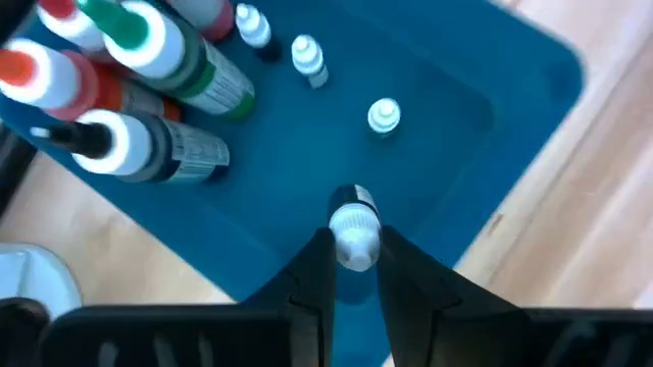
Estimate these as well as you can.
Does pixel (155,173) lie beyond 6 cm of the camera?
[1] Yes [2] No
[1] Yes
Depth estimate for pixel (128,14), please.
[1] 21.3 cm [2] 12.6 cm
[2] 12.6 cm
Which object lies further away from the lens, pixel (383,76) or pixel (146,218)?
[1] pixel (383,76) [2] pixel (146,218)
[1] pixel (383,76)
Say the depth of pixel (557,227).
[1] 13.2 cm [2] 32.0 cm [3] 20.6 cm
[3] 20.6 cm
What depth would a depth sensor at the camera report for the tray at (480,92)?
[1] 42.1 cm [2] 5.1 cm [3] 20.8 cm [4] 10.3 cm
[3] 20.8 cm
How far is it from the tray at (480,92) over to pixel (383,76)?
[1] 3.1 cm [2] 1.6 cm [3] 6.2 cm
[3] 6.2 cm
Give me the depth of pixel (153,99).
[1] 11.1 cm [2] 19.7 cm
[2] 19.7 cm
